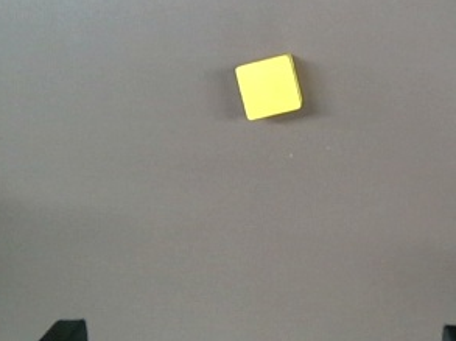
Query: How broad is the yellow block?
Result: 50 mm
